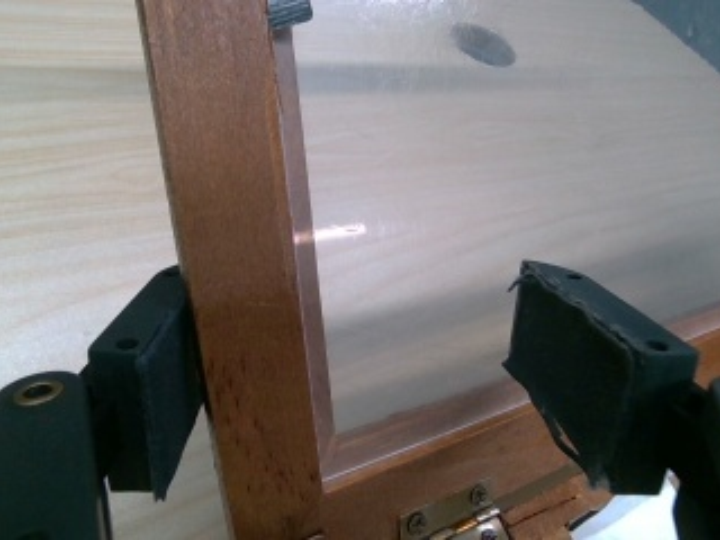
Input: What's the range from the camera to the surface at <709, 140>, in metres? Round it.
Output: 0.37 m.
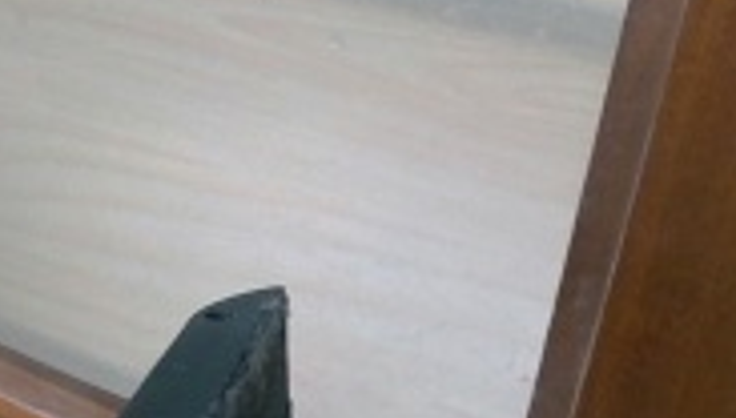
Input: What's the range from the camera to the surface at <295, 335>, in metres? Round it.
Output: 0.21 m.
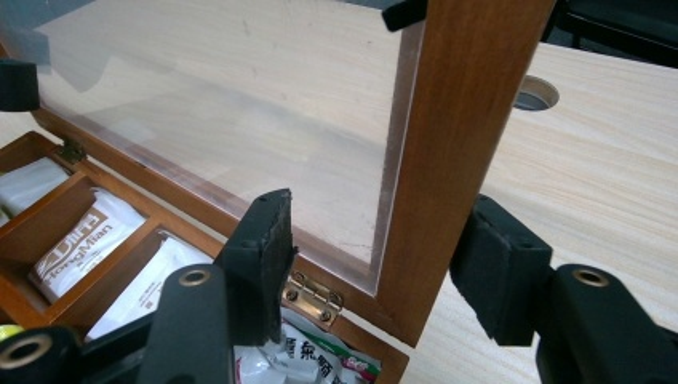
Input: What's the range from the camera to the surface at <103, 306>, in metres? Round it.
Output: 0.15 m.
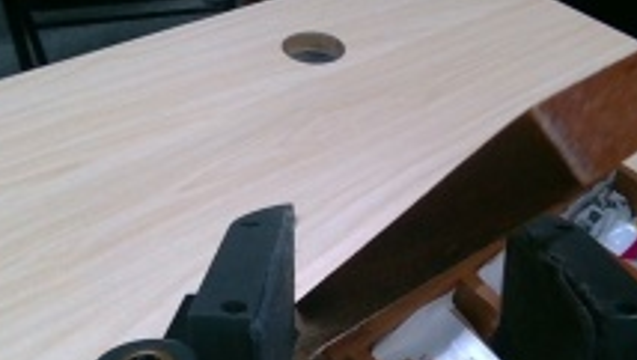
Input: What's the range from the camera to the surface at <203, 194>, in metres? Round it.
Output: 0.38 m.
